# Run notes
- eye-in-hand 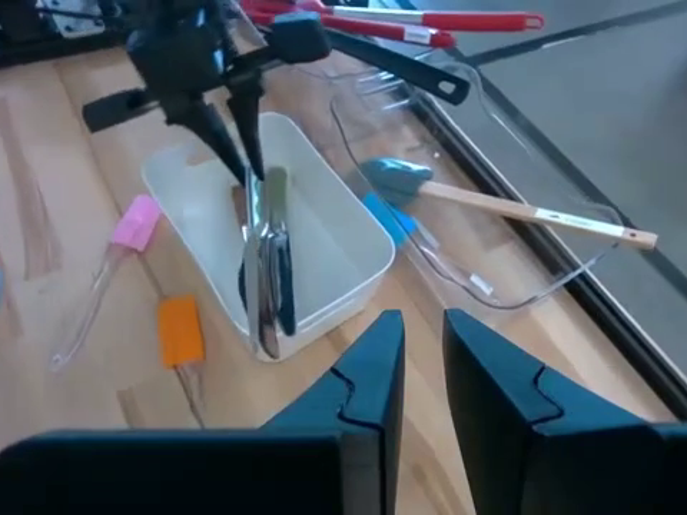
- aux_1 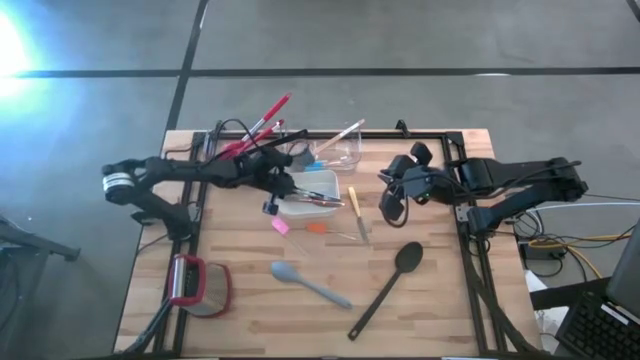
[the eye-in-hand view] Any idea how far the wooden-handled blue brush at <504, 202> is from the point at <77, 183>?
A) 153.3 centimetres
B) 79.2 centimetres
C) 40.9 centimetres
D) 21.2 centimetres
C
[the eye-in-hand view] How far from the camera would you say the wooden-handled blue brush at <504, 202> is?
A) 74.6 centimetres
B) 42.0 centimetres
B
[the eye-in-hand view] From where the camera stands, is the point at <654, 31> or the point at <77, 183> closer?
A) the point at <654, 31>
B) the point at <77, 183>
B
